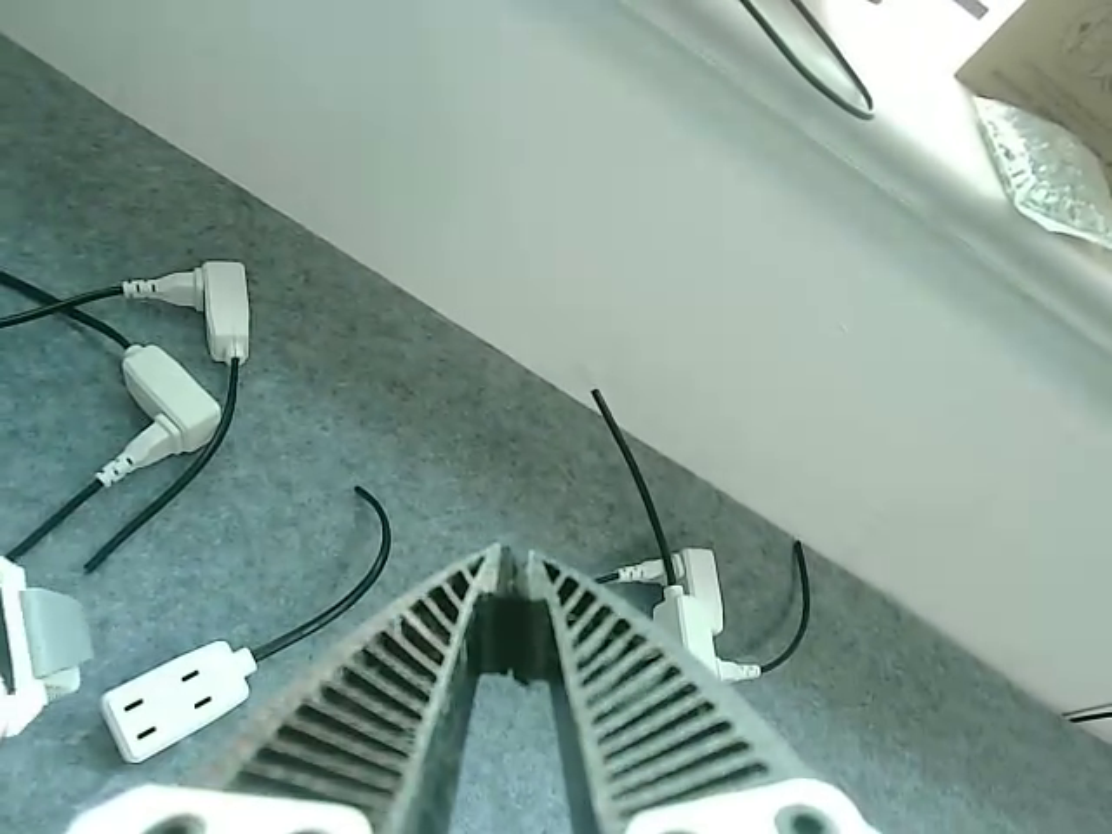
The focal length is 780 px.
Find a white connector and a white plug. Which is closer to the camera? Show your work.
White connector: pixel (214, 287), depth: about 41.8 cm
White plug: pixel (160, 708), depth: about 31.4 cm
Comparison: 31.4 < 41.8
Closer: white plug
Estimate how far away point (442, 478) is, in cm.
44.8
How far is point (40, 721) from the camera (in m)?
0.31
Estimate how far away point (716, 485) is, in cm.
53.2
